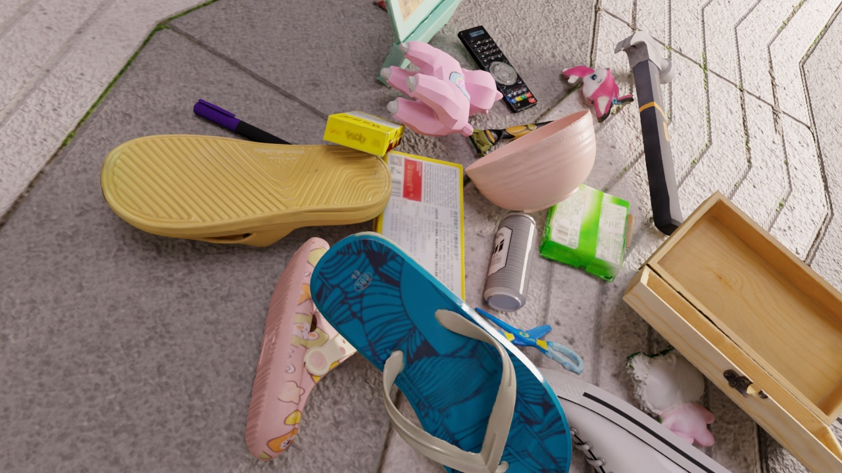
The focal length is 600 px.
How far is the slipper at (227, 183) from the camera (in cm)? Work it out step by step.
Opposite edges: (99, 178), (389, 198)
Real size across the line of sight ≈ 28.0 cm
Size in the image = √((389 - 99)² + (198 - 178)²) = 291 px
Distance from the camera = focal length × real size / size in the image = 600 × 28.0 / 291 = 57.7 cm
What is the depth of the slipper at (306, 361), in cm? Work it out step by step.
Opposite edges: (317, 236), (272, 458)
Real size across the line of sight ≈ 19.5 cm
Size in the image = √((317 - 272)² + (458 - 236)²) = 227 px
Distance from the camera = focal length × real size / size in the image = 600 × 19.5 / 227 = 51.5 cm
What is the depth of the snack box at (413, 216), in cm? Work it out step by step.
Opposite edges: (455, 162), (458, 296)
Real size across the line of sight ≈ 14.0 cm
Size in the image = √((458 - 455)² + (296 - 162)²) = 134 px
Distance from the camera = focal length × real size / size in the image = 600 × 14.0 / 134 = 62.7 cm
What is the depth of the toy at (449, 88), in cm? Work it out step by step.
Opposite edges: (389, 66), (486, 113)
Real size across the line of sight ≈ 12.8 cm
Size in the image = √((486 - 389)² + (113 - 66)²) = 108 px
Distance from the camera = focal length × real size / size in the image = 600 × 12.8 / 108 = 71.1 cm
